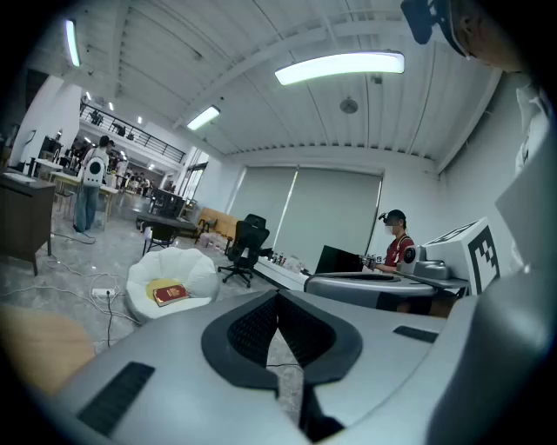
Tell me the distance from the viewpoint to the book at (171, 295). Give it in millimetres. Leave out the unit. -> 849
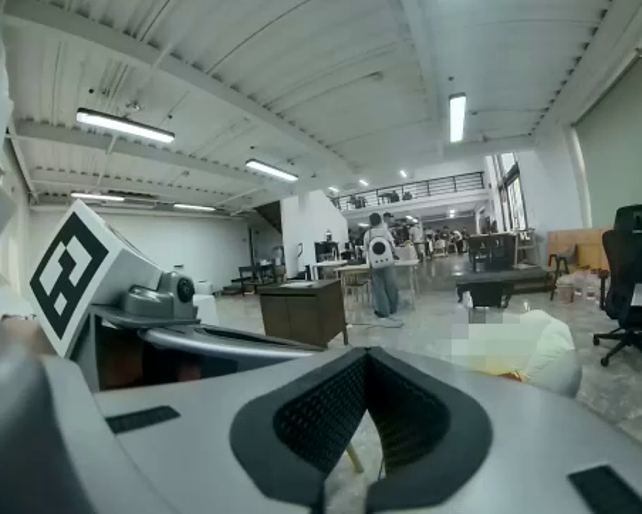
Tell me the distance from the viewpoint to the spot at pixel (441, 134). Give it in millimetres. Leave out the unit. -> 2911
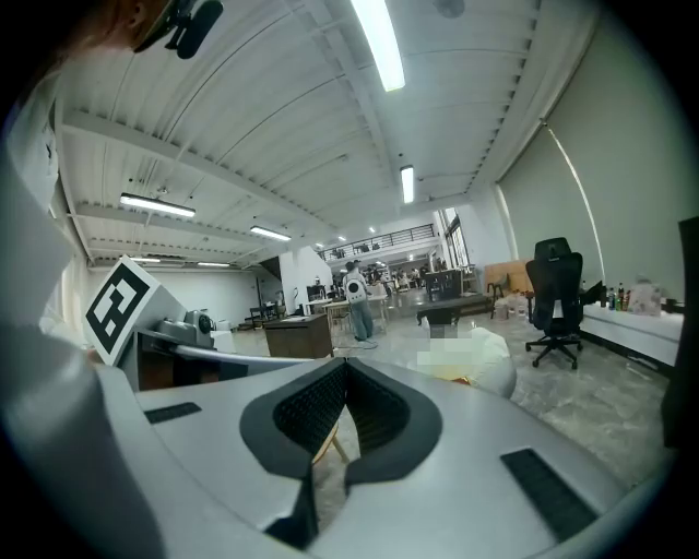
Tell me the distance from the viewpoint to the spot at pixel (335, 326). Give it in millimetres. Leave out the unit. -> 4487
